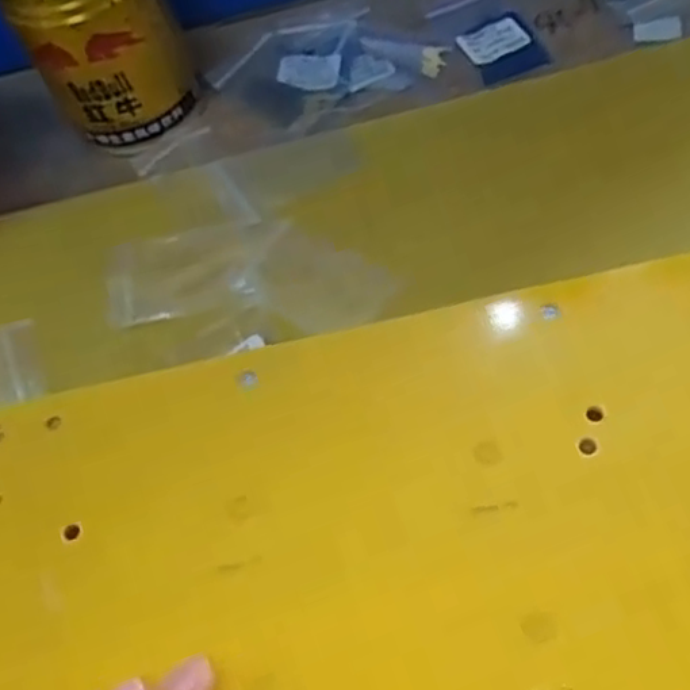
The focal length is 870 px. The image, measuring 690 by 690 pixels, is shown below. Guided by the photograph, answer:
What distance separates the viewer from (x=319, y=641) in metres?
0.22

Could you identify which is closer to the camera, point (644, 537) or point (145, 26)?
point (644, 537)

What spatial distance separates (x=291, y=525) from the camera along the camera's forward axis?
242 mm

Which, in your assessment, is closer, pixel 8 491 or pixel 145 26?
pixel 8 491

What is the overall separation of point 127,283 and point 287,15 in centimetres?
16.8

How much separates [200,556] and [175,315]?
12.9 centimetres

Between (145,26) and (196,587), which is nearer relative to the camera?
(196,587)

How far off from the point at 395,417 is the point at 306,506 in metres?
0.04

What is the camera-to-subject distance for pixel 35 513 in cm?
25.4

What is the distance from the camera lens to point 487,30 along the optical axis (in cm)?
39.8

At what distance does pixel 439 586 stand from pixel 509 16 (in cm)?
28.3

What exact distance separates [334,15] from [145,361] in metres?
0.20

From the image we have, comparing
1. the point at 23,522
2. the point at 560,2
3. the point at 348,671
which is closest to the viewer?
the point at 348,671

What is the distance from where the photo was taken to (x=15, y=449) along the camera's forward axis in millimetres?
266

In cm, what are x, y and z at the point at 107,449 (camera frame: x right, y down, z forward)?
(-7.0, 3.1, 26.2)

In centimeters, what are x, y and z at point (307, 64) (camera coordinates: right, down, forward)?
(-1.7, -13.2, 40.7)

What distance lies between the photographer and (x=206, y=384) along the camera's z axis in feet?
0.88

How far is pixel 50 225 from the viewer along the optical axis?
0.38m

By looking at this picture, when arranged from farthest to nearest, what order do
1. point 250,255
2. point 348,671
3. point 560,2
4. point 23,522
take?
point 560,2, point 250,255, point 23,522, point 348,671

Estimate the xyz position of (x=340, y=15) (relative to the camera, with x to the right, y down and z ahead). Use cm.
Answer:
(-0.2, -16.0, 42.1)

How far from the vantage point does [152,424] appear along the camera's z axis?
10.38 inches

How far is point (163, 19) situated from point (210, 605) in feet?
0.82

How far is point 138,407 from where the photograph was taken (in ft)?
0.88
